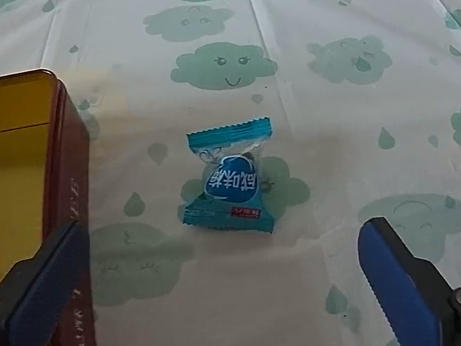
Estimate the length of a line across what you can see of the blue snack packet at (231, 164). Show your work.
Real size ~ 5.2 cm
Edges: (228, 228), (233, 124)
Size in pixels = sqrt((233 - 228)**2 + (228 - 124)**2) = 104 px
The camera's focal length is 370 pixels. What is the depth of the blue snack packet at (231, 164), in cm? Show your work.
Depth = focal length * real size / size in pixels = 370 * 5.2 / 104 = 18.5 cm
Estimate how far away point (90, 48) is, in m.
0.261
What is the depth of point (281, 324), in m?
0.150
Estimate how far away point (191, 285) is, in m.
0.163
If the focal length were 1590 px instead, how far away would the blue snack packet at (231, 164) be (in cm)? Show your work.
Depth = focal length * real size / size in pixels = 1590 * 5.2 / 104 = 79.5 cm
